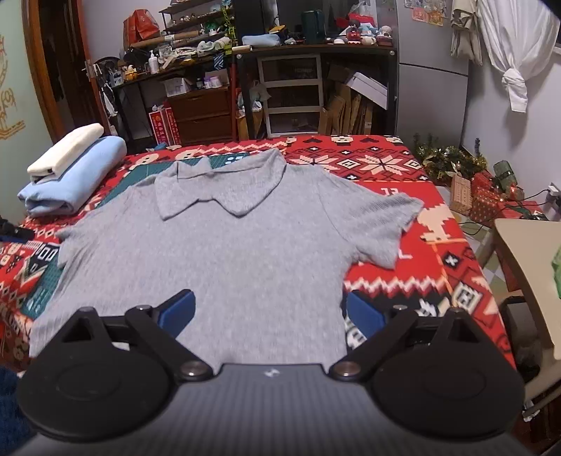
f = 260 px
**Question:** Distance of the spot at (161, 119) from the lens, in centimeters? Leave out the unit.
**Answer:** 192.3

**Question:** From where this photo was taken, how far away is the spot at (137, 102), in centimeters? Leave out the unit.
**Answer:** 212.8

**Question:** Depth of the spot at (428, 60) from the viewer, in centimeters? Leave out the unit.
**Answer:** 109.8

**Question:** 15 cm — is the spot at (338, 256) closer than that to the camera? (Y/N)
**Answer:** N

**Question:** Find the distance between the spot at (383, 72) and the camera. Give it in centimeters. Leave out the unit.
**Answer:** 134.1

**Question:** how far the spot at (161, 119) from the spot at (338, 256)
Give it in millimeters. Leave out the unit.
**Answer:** 2148

